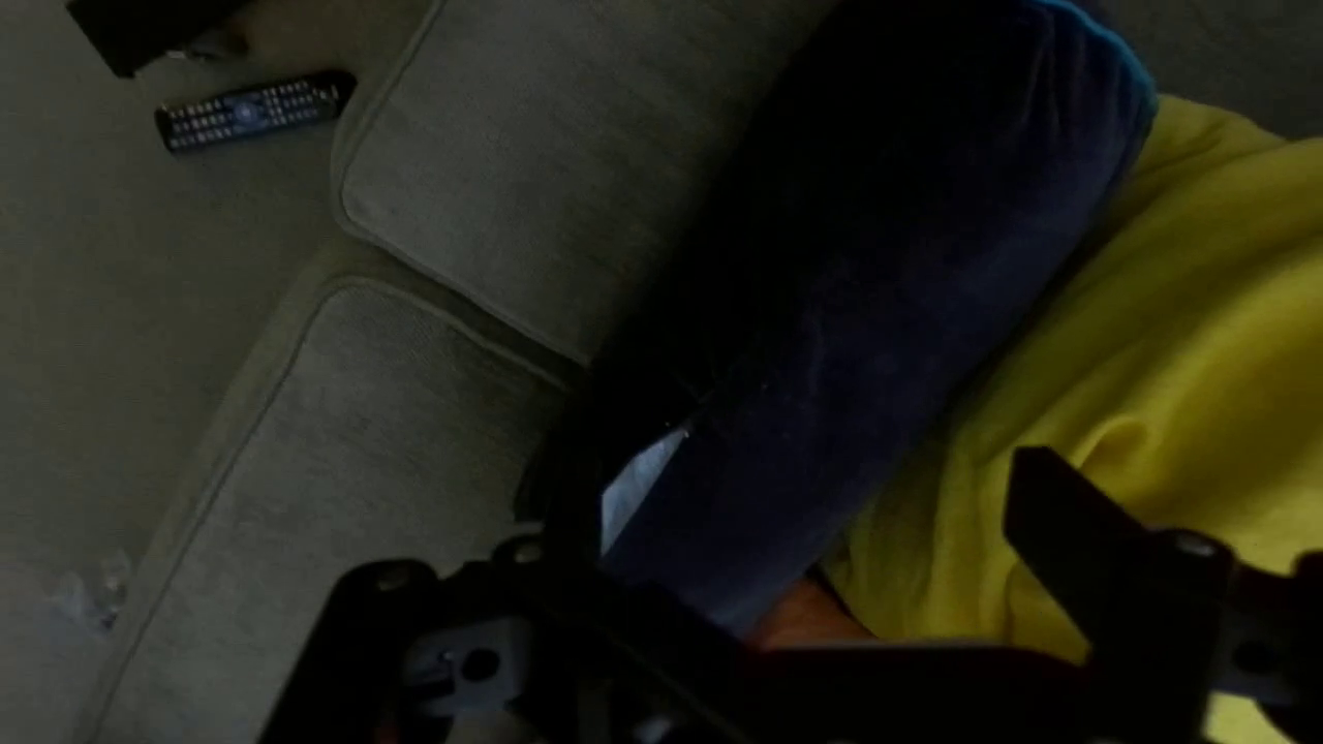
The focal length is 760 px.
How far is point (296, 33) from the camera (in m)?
0.85
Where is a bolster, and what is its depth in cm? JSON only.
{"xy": [847, 299], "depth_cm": 37.6}
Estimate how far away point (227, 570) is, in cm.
54.9
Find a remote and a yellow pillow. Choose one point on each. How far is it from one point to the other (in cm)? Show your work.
Remote: pixel (253, 109), depth ≈ 85.7 cm
Yellow pillow: pixel (1188, 342), depth ≈ 34.1 cm
Gap in the image plane ≈ 75.8 cm
Depth gap = 85.7 - 34.1 = 51.6 cm
Straight-line distance = sqrt(gap in the image plane^2 + depth gap^2) = sqrt(75.8^2 + 51.6^2) = 91.7 cm
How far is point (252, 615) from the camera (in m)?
0.56
